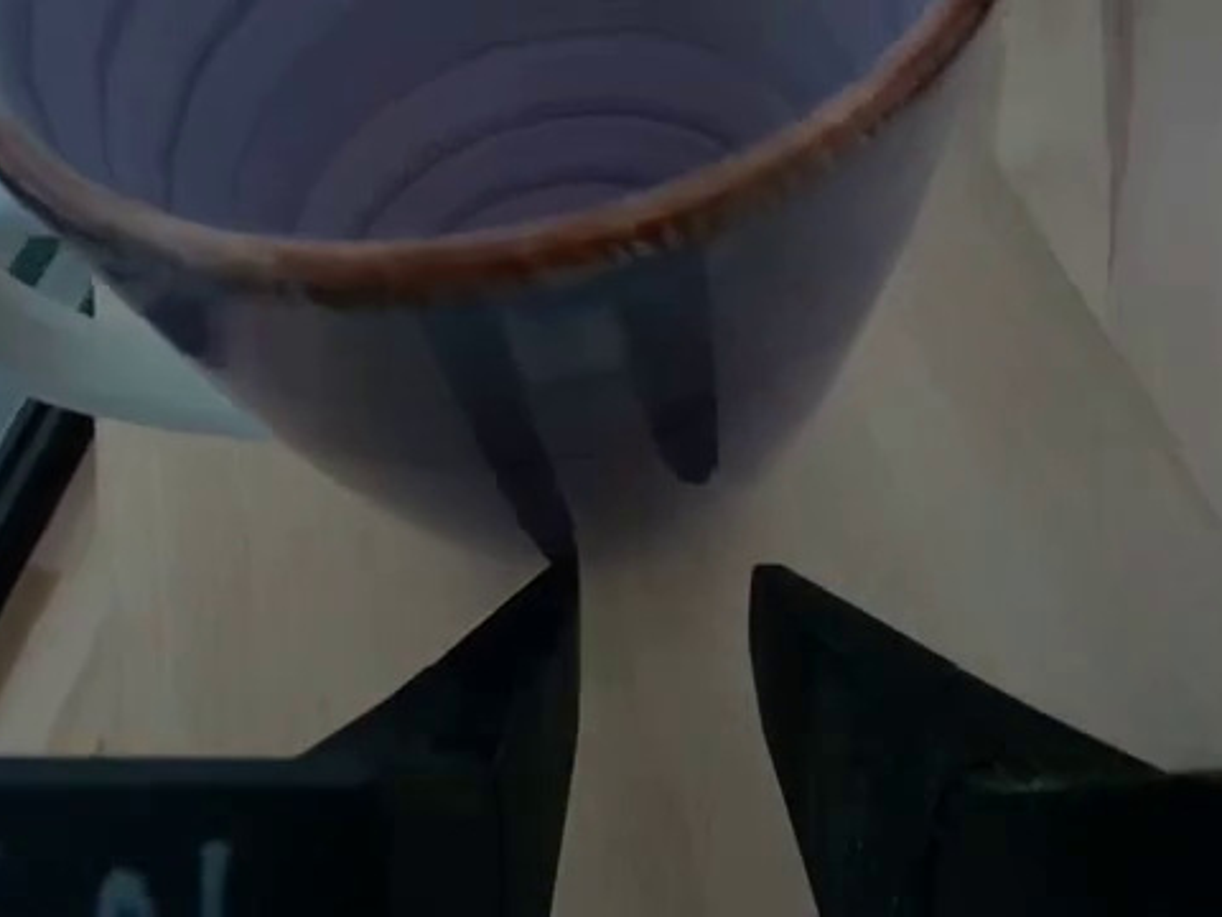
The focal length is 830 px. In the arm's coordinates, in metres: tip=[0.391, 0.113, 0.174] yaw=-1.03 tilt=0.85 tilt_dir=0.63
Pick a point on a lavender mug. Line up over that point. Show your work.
Lavender mug: at (510, 329)
Where the gripper would land: (680, 609)
Offset right in the picture ≈ -0.009 m
Offset up in the picture ≈ 0.000 m
Picture right, in the arm's axes = (cos(yaw), sin(yaw)) = (cos(-1.03), sin(-1.03)) = (0.515, -0.857)
Picture up, in the arm's axes = (-sin(yaw), cos(yaw)) = (0.857, 0.515)
Move = offset right × picture right + offset up × picture up = -0.009 × (0.515, -0.857) + 0.000 × (0.857, 0.515) = (-0.005, 0.008) m
Goal = tip + move = (0.391, 0.113) + (-0.005, 0.008) = (0.386, 0.121) m
Distance to move = √((-0.005)² + 0.008²) = 0.009 m
Lined up before the move (within 0.02 m)? 0.009 < 0.02, so yes
